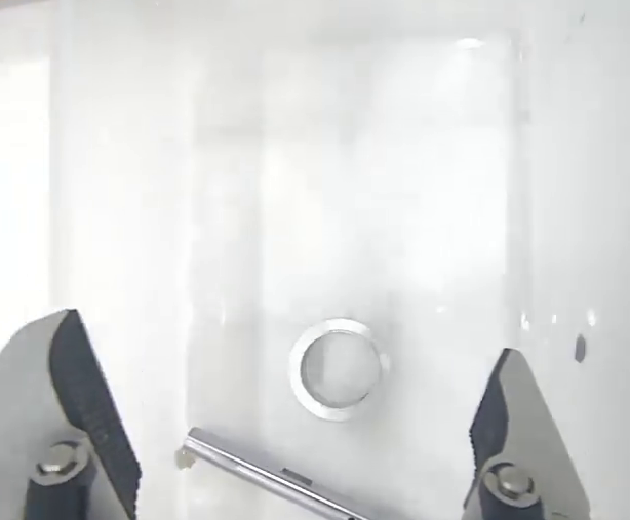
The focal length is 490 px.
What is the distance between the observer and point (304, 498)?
23.0 centimetres

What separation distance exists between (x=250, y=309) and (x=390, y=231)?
0.260 ft

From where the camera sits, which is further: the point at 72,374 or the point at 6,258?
the point at 6,258

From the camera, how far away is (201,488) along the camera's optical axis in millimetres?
240

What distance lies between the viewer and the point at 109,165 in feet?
0.85

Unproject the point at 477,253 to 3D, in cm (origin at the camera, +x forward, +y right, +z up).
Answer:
(24.3, 7.7, 0.2)

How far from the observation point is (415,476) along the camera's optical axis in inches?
9.11

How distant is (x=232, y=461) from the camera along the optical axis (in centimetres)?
23.7

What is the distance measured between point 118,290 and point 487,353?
0.19m

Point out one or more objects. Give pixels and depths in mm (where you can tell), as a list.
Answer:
- metal ring [335, 412]
- shallow translucent white tray [107, 206]: 259 mm
- thin metal rod [324, 505]: 229 mm

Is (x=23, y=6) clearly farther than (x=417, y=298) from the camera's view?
Yes

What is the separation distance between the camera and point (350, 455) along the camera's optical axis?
23.6 cm

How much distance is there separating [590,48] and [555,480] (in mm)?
220

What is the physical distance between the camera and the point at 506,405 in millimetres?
107

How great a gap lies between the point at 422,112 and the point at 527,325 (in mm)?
114

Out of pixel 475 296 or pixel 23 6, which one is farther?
pixel 23 6

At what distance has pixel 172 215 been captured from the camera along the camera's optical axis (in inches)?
10.21

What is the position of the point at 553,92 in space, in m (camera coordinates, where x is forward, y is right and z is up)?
(0.246, 0.110, 0.076)
